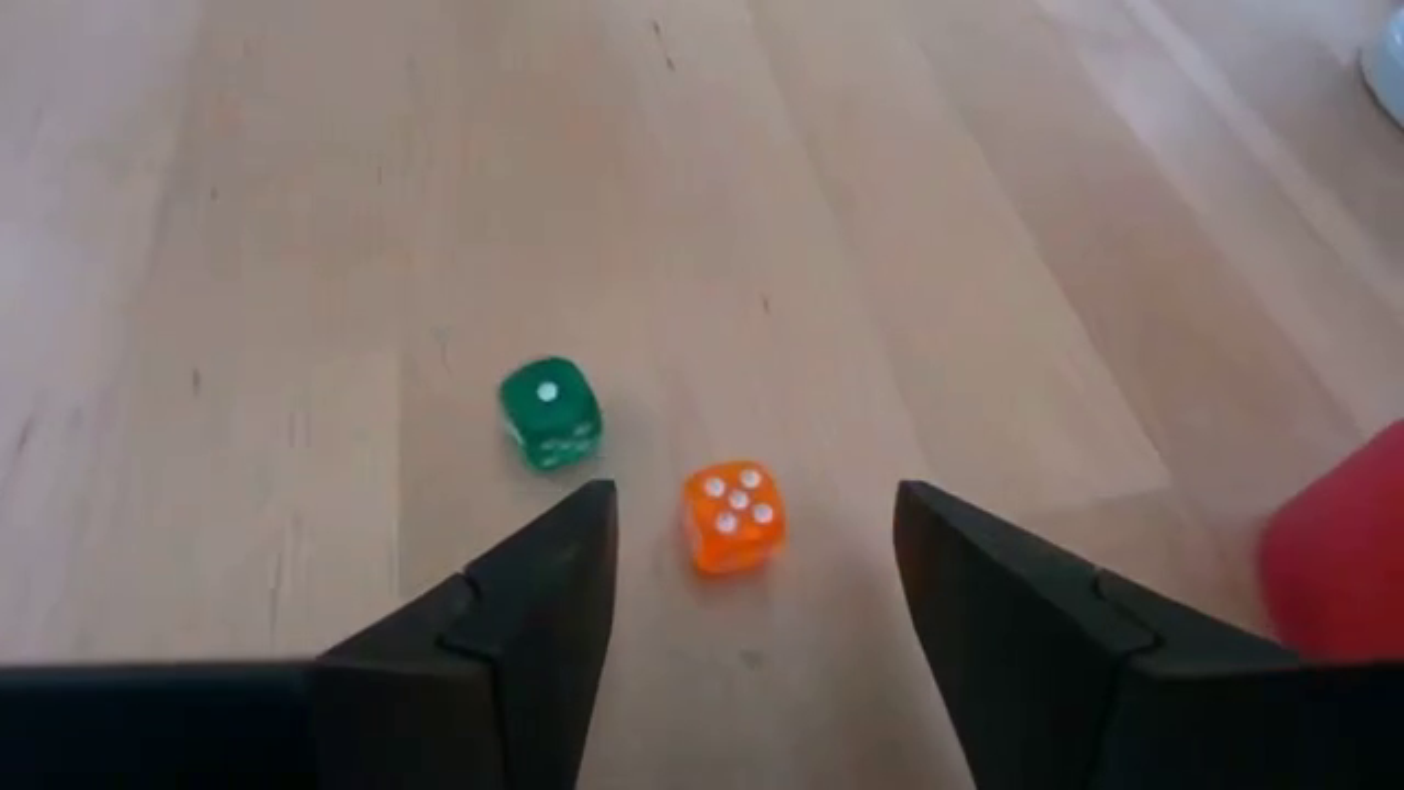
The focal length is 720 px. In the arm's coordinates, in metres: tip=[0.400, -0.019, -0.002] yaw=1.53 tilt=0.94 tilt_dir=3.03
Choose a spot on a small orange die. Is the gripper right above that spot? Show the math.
Small orange die: at (733, 508)
Where the gripper would land: (760, 531)
Offset right in the image ≈ -0.004 m
Offset up in the image ≈ 0.004 m
Image right, in the arm's axes = (cos(yaw), sin(yaw)) = (cos(1.53), sin(1.53)) = (0.041, 0.999)
Image up, in the arm's axes = (-sin(yaw), cos(yaw)) = (-0.999, 0.041)
Move = offset right × image right + offset up × image up = -0.004 × (0.041, 0.999) + 0.004 × (-0.999, 0.041) = (-0.004, -0.004) m
Goal = tip + move = (0.400, -0.019) + (-0.004, -0.004) = (0.396, -0.023) m
Distance to move = √((-0.004)² + (-0.004)²) = 0.006 m
Lined up (within 0.02 m)? 0.006 < 0.02, so yes
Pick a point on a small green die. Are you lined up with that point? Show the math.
Small green die: at (549, 402)
Where the gripper would land: (760, 531)
Offset right in the image ≈ -0.036 m
Offset up in the image ≈ 0.018 m
Image right, in the arm's axes = (cos(yaw), sin(yaw)) = (cos(1.53), sin(1.53)) = (0.041, 0.999)
Image up, in the arm's axes = (-sin(yaw), cos(yaw)) = (-0.999, 0.041)
Move = offset right × image right + offset up × image up = -0.036 × (0.041, 0.999) + 0.018 × (-0.999, 0.041) = (-0.019, -0.035) m
Goal = tip + move = (0.400, -0.019) + (-0.019, -0.035) = (0.381, -0.054) m
Distance to move = √((-0.019)² + (-0.035)²) = 0.040 m
Lined up (within 0.02 m)? 0.040 ≥ 0.02, so no
